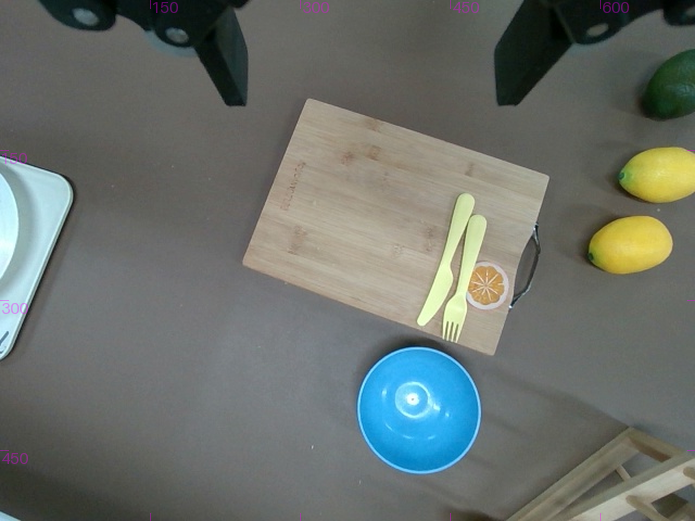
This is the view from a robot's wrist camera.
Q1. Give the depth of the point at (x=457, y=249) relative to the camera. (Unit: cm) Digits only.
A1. 52.1

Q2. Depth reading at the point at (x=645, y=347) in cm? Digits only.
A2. 51.0

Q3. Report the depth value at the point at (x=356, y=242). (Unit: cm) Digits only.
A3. 52.9

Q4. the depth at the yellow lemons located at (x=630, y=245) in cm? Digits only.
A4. 47.6

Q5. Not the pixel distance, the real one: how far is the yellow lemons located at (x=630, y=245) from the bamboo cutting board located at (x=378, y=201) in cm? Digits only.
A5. 29.5

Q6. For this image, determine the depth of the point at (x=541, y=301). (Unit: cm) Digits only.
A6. 52.3

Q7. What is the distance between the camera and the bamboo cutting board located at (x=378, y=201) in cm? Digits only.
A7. 53.6

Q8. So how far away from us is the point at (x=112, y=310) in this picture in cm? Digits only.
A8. 54.7

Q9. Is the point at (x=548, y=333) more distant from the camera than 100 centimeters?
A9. nope

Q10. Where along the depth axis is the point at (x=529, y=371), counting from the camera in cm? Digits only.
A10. 51.2

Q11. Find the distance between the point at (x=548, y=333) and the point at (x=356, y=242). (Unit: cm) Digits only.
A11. 26.3

